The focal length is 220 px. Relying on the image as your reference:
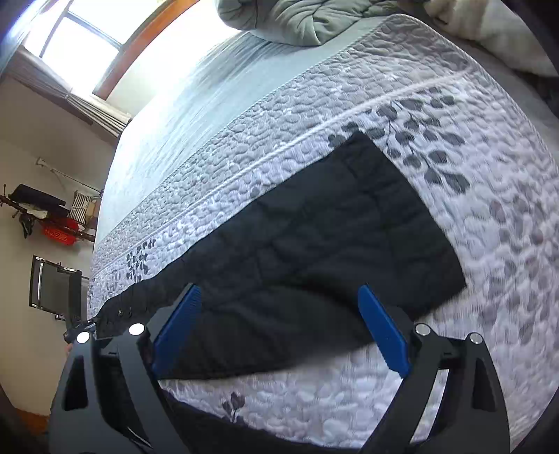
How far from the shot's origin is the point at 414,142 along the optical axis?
7.76 inches

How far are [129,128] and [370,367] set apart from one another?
1.590 metres

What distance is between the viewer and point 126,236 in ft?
1.828

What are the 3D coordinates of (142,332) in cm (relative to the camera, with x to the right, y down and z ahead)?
(-5.6, 4.3, 6.5)

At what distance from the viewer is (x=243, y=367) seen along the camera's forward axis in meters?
0.208

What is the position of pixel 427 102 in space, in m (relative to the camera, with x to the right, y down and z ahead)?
(0.190, -0.161, 0.193)

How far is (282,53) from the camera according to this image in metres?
0.412

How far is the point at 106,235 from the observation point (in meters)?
0.694

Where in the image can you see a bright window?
[70,42]

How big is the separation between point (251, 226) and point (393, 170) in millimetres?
183

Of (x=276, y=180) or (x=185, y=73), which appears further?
(x=185, y=73)

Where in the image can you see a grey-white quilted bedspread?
[471, 195]

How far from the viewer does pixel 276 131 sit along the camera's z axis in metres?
0.316

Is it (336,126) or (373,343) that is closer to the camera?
(373,343)

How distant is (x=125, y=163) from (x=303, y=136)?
1.003 meters

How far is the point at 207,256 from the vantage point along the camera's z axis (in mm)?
297

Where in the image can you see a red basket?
[59,232]

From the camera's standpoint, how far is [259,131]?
33.9 centimetres

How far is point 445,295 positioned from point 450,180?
0.117 metres

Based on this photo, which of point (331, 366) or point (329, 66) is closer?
point (331, 366)
